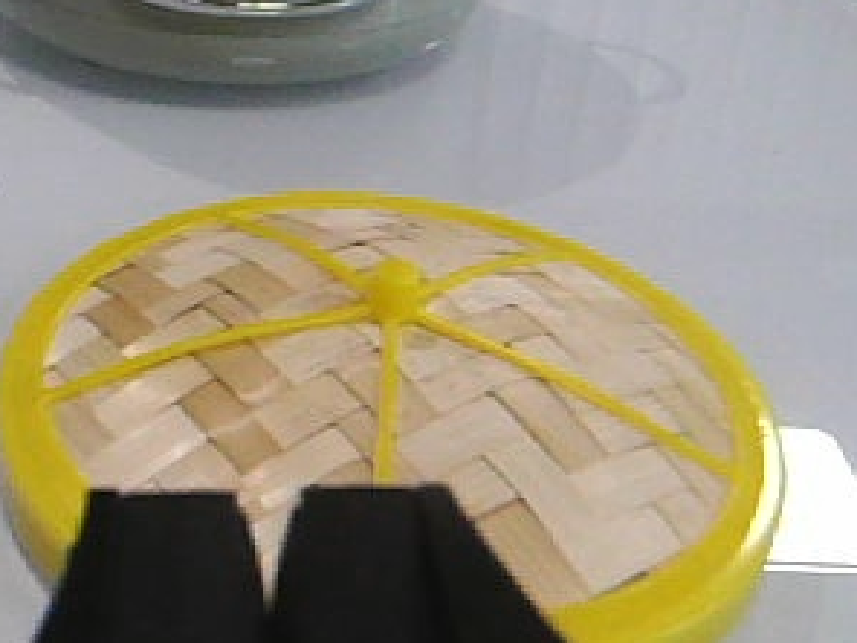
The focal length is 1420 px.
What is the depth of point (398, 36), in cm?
59.7
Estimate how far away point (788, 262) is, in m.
0.52
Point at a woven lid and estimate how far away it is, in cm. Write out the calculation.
Pixel: (273, 346)
Edges: (9, 340), (778, 495)
Apparent size = √((778 − 9)² + (495 − 340)²) = 784 px
Physical size ≈ 21.3 cm
Depth = focal length × physical size / apparent size = 1420 × 21.3 / 784 = 38.6 cm
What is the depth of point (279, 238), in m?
0.45
